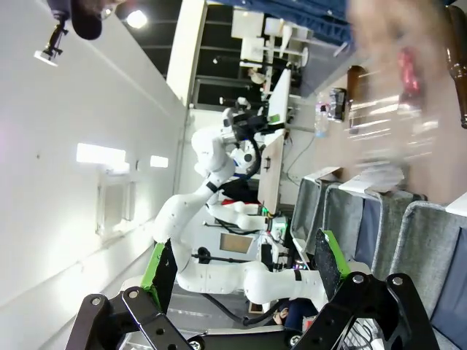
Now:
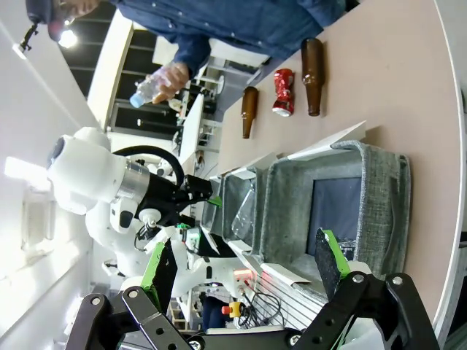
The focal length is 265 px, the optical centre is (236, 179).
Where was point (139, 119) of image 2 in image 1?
[221, 98]
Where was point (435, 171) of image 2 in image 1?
out of view
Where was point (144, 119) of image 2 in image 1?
[227, 97]
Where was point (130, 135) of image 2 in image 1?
[214, 112]
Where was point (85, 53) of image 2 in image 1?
[158, 32]
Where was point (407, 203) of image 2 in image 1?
out of view
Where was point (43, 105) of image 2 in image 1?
[116, 88]
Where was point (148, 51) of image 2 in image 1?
[225, 25]
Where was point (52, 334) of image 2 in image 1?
hidden
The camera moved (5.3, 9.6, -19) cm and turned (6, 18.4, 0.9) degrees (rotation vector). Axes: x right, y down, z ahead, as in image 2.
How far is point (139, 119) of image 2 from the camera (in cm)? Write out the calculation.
Same point in image 1: (221, 98)
Lens distortion: too large to triangulate
Depth by eye: about 500.3 cm
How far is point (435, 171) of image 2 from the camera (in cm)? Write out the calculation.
Same point in image 1: out of view, so can't triangulate
Depth by eye: about 28.4 cm
